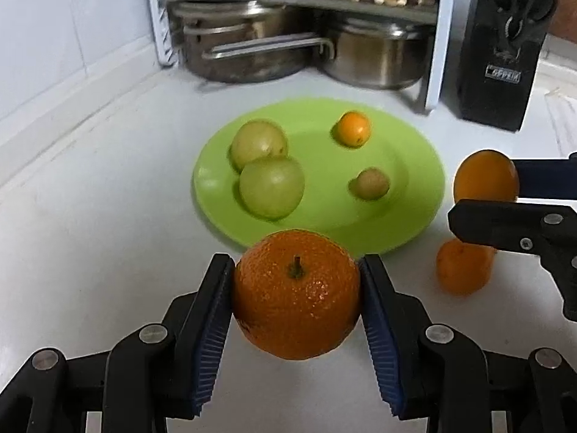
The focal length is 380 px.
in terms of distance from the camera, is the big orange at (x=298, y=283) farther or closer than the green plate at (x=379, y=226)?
Closer
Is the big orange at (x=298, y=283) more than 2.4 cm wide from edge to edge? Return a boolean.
True
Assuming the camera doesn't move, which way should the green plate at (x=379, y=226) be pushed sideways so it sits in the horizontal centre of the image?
Left
